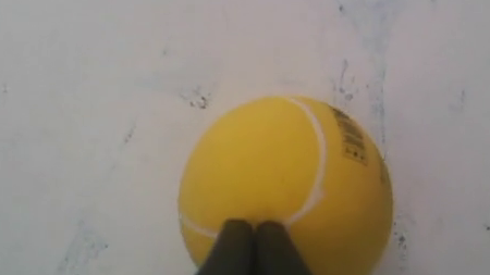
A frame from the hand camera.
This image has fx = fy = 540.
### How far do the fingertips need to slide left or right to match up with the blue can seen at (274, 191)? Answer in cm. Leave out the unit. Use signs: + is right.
No blue can in this image

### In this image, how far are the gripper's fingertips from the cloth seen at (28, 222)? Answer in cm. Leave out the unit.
Not in the image

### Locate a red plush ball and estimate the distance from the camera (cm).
Not found

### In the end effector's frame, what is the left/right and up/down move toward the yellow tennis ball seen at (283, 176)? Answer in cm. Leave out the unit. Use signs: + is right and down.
(0.8, -1.1)

